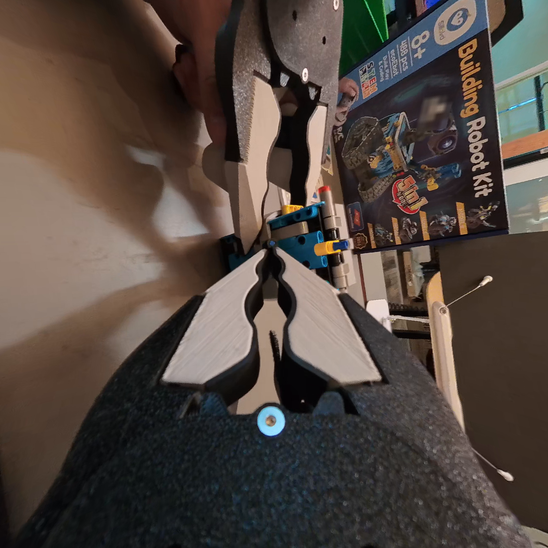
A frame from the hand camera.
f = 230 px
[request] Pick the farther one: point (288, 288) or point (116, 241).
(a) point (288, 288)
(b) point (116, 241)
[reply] (b) point (116, 241)
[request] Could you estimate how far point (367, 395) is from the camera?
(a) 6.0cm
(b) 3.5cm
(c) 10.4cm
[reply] (a) 6.0cm
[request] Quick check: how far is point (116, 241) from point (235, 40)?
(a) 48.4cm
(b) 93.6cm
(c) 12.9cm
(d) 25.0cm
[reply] (c) 12.9cm
